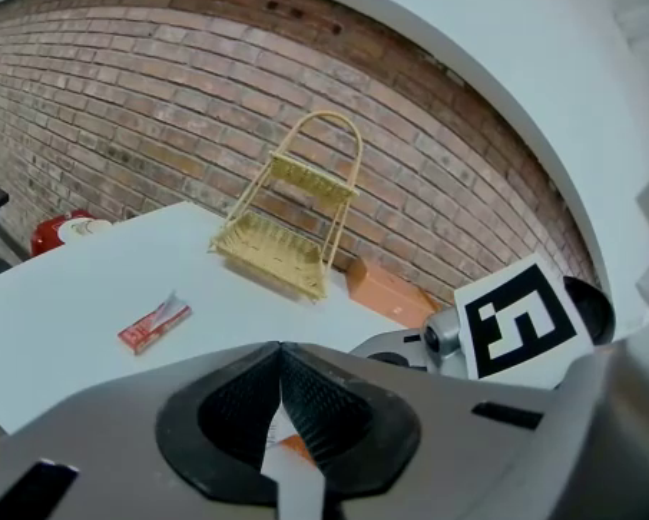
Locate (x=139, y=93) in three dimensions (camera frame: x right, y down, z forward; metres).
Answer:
(-0.518, -0.492, 0.375)

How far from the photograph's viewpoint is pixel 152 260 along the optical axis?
264mm

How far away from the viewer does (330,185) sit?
1.081 feet

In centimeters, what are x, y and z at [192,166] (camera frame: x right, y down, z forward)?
(-36.1, -26.2, 49.4)

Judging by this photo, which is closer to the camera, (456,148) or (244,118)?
(244,118)

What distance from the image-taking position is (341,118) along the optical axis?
1.198 feet

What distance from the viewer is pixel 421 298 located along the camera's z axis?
62.5 centimetres

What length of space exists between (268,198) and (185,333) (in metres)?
0.438

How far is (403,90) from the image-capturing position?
49.7 cm

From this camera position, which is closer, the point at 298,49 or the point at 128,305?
the point at 128,305

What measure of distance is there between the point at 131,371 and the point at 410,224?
701mm

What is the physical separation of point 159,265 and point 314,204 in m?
0.424

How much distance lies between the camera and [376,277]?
22.12 inches

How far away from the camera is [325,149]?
1.756 ft

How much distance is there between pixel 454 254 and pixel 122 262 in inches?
34.42

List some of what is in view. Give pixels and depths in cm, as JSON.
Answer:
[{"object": "basket", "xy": [291, 219], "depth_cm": 59.6}]

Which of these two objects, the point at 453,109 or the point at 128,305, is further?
the point at 453,109

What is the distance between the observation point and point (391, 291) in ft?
1.769
